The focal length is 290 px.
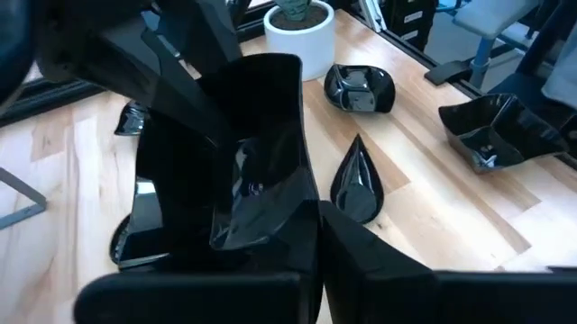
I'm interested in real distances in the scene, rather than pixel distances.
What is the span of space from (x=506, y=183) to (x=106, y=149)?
0.462 meters

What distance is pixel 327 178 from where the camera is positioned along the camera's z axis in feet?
1.019

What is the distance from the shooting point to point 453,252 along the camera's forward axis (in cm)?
24.9

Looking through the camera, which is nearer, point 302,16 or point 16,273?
point 16,273

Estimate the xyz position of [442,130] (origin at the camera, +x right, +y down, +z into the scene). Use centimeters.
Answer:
(17.4, -3.9, 33.3)

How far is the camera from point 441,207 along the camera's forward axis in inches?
10.87

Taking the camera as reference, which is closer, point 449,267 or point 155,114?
point 155,114

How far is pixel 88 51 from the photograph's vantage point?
11.5 cm

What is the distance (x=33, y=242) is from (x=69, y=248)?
4.6cm

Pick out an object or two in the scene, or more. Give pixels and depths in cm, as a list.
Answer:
- teardrop (359,180): 29.1 cm

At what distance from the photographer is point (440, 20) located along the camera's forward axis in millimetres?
2019

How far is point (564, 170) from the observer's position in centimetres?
28.3

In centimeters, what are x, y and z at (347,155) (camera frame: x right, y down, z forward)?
(6.0, -1.0, 30.6)

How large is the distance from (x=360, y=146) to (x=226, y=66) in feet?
0.670

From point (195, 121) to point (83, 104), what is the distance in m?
0.430

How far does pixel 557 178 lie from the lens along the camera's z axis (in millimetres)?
279

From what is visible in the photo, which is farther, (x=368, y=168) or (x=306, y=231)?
(x=368, y=168)

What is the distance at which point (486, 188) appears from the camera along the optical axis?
0.283 m
